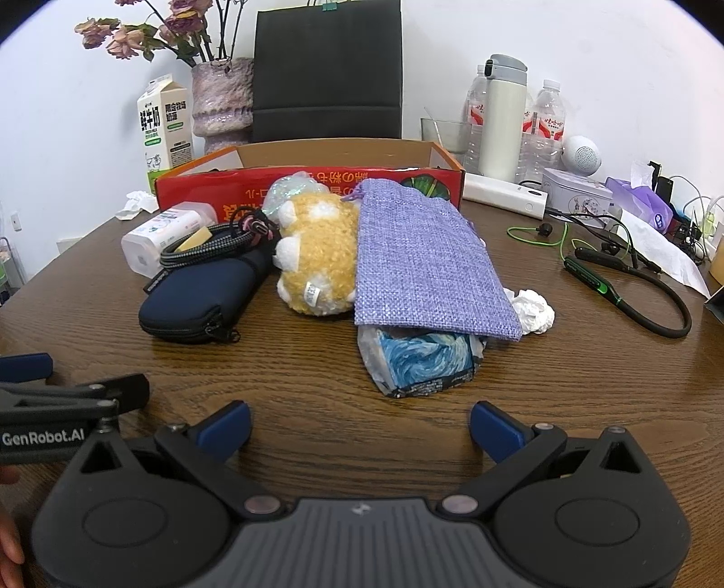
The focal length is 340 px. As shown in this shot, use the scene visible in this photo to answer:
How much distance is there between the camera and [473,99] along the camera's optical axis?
46.5 cm

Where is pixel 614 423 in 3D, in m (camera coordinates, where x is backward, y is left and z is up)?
(-0.145, -0.141, -0.055)

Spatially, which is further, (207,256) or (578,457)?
(207,256)

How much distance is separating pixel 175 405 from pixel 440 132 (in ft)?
1.770

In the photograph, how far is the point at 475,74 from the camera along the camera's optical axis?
463 millimetres

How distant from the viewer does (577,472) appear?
0.061 m

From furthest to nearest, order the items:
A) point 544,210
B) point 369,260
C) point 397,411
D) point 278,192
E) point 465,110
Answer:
point 465,110, point 544,210, point 278,192, point 369,260, point 397,411

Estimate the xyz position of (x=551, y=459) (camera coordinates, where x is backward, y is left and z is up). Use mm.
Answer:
(-72, -48, -34)

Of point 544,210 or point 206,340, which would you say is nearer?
point 206,340

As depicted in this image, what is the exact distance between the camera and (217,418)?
0.344ft

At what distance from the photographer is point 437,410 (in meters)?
0.159

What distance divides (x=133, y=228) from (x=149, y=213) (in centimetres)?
5.9

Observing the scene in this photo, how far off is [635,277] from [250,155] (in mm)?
571

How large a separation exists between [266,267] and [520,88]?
442 mm

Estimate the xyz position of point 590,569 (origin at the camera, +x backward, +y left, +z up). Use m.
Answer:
(-0.033, -0.035, -0.038)

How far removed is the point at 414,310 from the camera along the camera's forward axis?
0.167 m

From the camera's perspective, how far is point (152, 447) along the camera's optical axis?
0.075 metres

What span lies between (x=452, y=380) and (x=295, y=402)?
81 mm

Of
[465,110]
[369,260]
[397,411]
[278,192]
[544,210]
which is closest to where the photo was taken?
[397,411]

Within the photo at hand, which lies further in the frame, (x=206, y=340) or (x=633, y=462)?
(x=206, y=340)

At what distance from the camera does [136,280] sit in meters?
0.262

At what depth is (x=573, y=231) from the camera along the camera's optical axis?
0.366m

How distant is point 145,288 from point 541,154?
2.081 ft
